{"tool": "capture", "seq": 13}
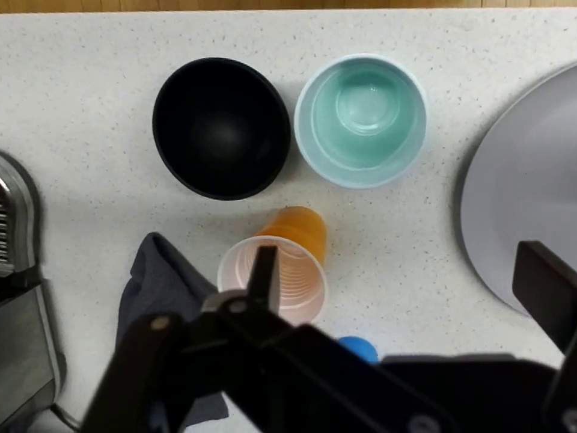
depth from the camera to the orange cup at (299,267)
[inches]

In camera coordinates, the orange cup at (299,267) has a depth of 17.3in.

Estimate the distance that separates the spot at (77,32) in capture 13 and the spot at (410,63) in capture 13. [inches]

distance from the spot at (77,32) in capture 13 to the spot at (410,63) in capture 13 is roughly 12.7in

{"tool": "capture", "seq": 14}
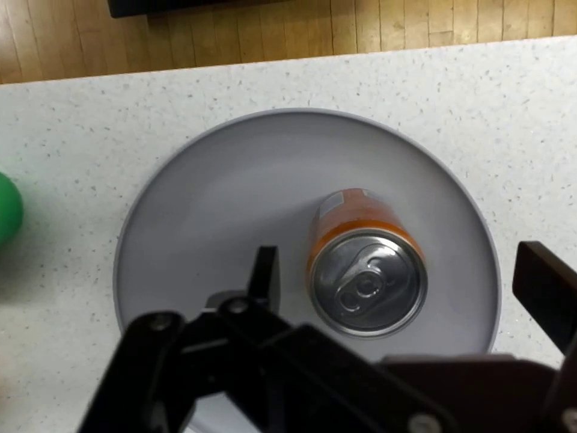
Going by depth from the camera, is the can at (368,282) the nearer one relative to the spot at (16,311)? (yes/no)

yes

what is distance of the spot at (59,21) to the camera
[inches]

The distance between the lens and the spot at (59,21) is 45.4in.

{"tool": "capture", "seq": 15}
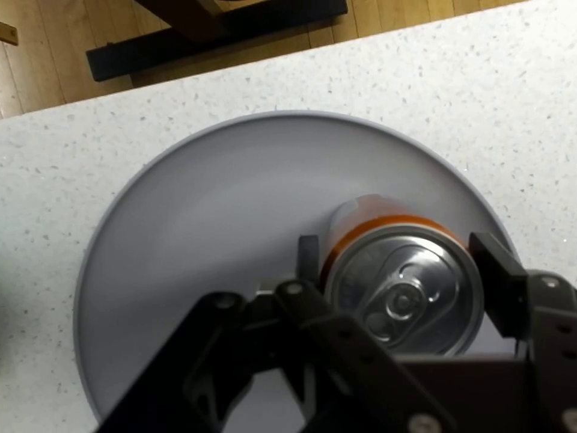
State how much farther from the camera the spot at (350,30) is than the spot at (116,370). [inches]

The offset in depth of the spot at (350,30) relative to the spot at (116,370) is 30.2in.

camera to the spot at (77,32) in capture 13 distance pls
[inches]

The depth of the spot at (77,32) in capture 13 is 17.3in.

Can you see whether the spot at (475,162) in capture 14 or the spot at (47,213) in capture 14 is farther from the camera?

Ranking the spot at (475,162) in capture 14 and the spot at (47,213) in capture 14 by depth, the farther comes out as the spot at (47,213) in capture 14.

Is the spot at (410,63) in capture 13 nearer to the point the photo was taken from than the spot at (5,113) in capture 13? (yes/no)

yes

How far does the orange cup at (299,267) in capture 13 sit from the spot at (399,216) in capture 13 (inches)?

From the spot at (399,216) in capture 13 to the orange cup at (299,267) in capture 13 it is 4.5in.

